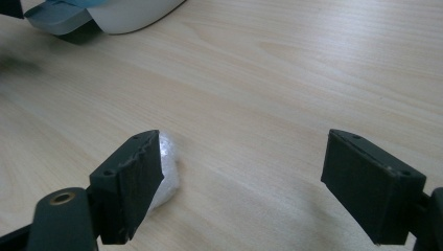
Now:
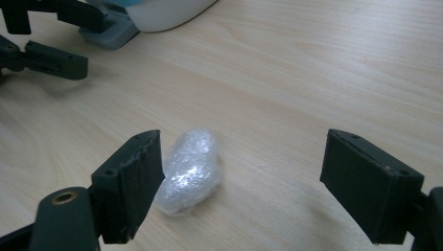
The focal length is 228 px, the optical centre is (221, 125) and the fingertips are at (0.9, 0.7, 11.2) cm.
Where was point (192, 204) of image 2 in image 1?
[150, 209]
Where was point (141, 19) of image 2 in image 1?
[105, 20]
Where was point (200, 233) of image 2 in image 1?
[157, 238]
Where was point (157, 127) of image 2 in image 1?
[119, 131]
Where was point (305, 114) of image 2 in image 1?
[265, 114]
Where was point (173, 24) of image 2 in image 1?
[140, 25]
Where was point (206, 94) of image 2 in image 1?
[170, 96]
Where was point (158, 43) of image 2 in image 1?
[123, 45]
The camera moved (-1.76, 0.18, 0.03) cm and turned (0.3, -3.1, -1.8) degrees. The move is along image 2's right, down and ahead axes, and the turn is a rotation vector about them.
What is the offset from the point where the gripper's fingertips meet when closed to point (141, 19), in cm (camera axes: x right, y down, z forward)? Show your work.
In image 1: (105, 20)
Lens distortion: small
Without the rotation = (105, 20) rotated by (-0.3, 3.1, 1.8) degrees = (124, 21)
Disparity in x = 124 − 141 = -17 px
Pixels from centre = 124 − 221 = -97 px
Depth = (focal length × move right − pixels from centre × move ahead) / disparity = (228 × (-1.76) − (-97) × 0.03) / (-17) = (-401.28 − (-2.91)) / (-17) = -398.37 / (-17) = 23.4 cm
Right of the camera = (x − centre x) × depth / focal length = (141 − 221) × 23.4 / 228 = -8.2 cm
Down from the camera = (y − centre y) × depth / focal length = (19 − 125) × 23.4 / 228 = -10.9 cm
Offset = (right, down, depth) − fingertips = (-8.2, -10.9, 23.4) − (0.9, 0.7, 11.2) = (-9.1, -11.6, 12.2) cm
Between the fingers? no
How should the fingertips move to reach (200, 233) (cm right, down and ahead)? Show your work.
In image 1: (157, 238)
Lens distortion: small
Without the rotation = (157, 238) rotated by (-0.3, 3.1, 1.8) degrees = (167, 236)
Disparity in x = 167 − 200 = -33 px
Pixels from centre = 167 − 221 = -54 px
Depth = (focal length × move right − pixels from centre × move ahead) / disparity = (228 × (-1.76) − (-54) × 0.03) / (-33) = (-401.28 − (-1.62)) / (-33) = -399.66 / (-33) = 12.1 cm
Right of the camera = (x − centre x) × depth / focal length = (200 − 221) × 12.1 / 228 = -1.1 cm
Down from the camera = (y − centre y) × depth / focal length = (233 − 125) × 12.1 / 228 = 5.7 cm
Offset = (right, down, depth) − fingertips = (-1.1, 5.7, 12.1) − (0.9, 0.7, 11.2) = (-2.0, 5.0, 0.9) cm
Between the fingers? no
